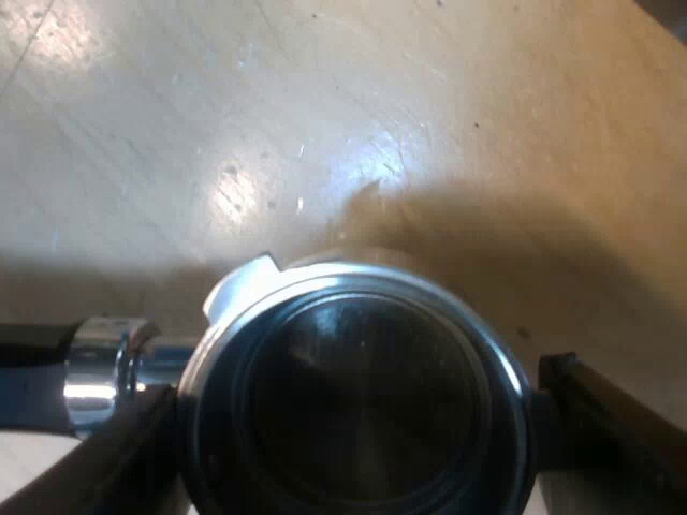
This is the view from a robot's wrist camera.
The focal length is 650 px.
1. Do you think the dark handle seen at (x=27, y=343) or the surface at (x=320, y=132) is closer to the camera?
The dark handle seen at (x=27, y=343), I think.
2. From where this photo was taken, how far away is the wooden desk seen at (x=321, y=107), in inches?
6.4 in from the camera.
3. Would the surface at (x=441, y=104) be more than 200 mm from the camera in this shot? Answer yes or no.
No
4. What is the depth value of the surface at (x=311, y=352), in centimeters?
Around 12.5 cm.
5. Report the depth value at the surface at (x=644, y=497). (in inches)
Close to 3.2 in.
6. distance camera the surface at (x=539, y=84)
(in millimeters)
The surface at (x=539, y=84) sits about 153 mm away.
